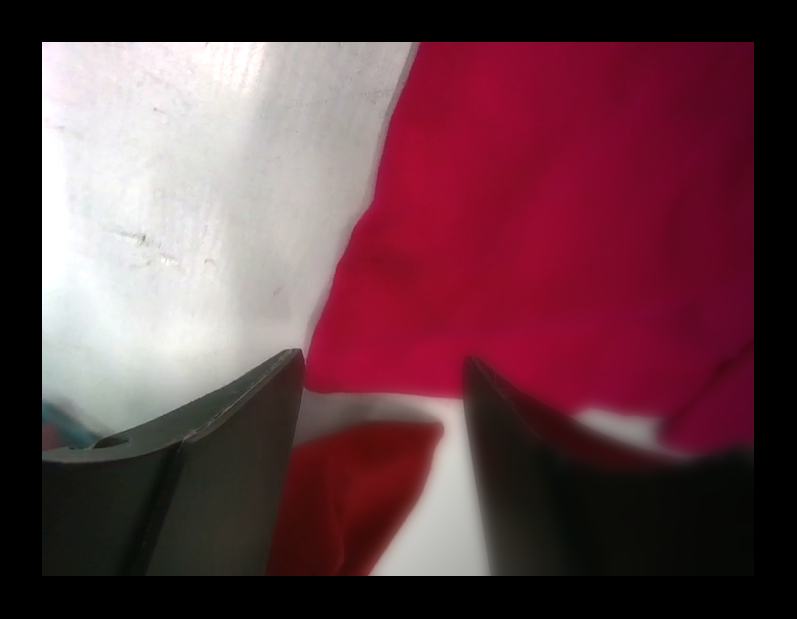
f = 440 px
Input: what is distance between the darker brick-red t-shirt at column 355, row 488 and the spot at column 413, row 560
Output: 15.0 centimeters
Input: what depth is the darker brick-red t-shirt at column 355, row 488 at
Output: 17.1 centimeters
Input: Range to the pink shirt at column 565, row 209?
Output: 15.1 centimeters
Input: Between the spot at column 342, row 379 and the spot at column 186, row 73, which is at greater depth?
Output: the spot at column 342, row 379
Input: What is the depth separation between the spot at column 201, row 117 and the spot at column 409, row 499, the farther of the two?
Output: 6.5 centimeters
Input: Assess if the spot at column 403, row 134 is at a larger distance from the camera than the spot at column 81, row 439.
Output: no
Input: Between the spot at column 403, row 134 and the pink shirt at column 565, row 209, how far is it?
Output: 6.3 centimeters
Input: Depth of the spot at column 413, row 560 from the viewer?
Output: 28.5 centimeters
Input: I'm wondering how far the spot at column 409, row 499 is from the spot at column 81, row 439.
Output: 14.0 centimeters
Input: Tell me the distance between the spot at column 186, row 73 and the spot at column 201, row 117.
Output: 1.1 centimeters
